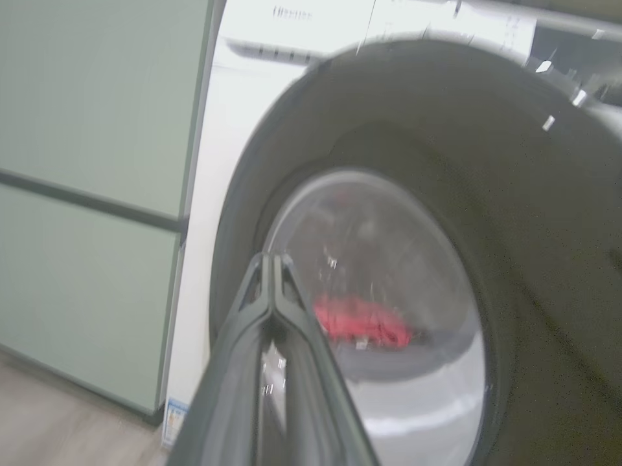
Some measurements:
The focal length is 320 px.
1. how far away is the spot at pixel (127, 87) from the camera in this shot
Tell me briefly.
The depth is 50.1cm.
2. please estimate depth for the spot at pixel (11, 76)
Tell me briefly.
It's 53.8cm away.
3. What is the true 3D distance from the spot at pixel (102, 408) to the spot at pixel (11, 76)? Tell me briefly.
It comes to 74.1cm.
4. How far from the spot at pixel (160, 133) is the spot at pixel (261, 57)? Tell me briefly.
Just about 20.0cm.
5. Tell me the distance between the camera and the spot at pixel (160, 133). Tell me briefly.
About 50.1cm from the camera.
